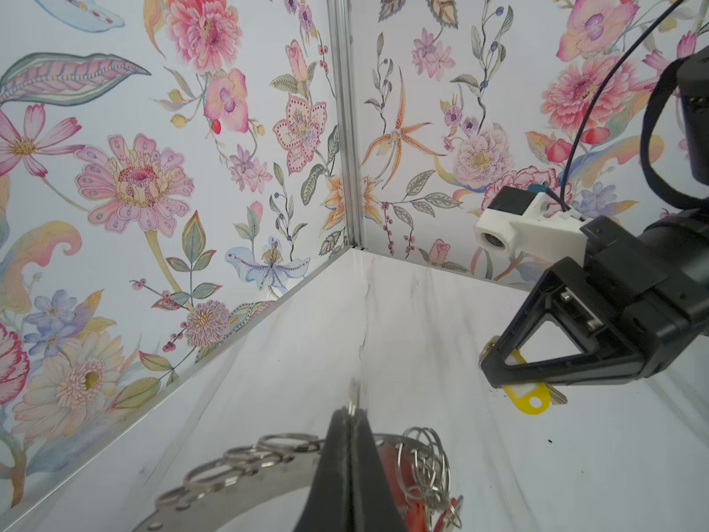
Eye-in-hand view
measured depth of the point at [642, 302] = 150 millimetres
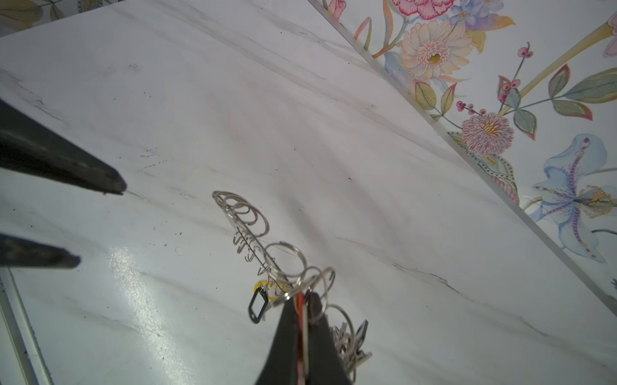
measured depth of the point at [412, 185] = 416 millimetres
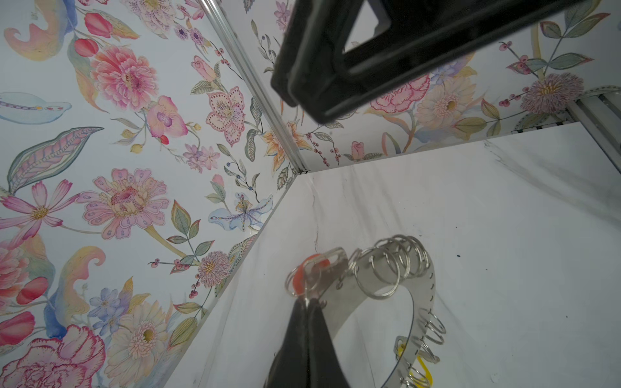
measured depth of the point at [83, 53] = 434 millimetres
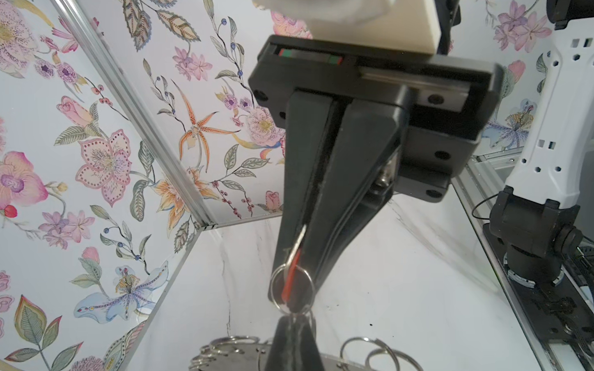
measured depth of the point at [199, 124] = 751 millimetres
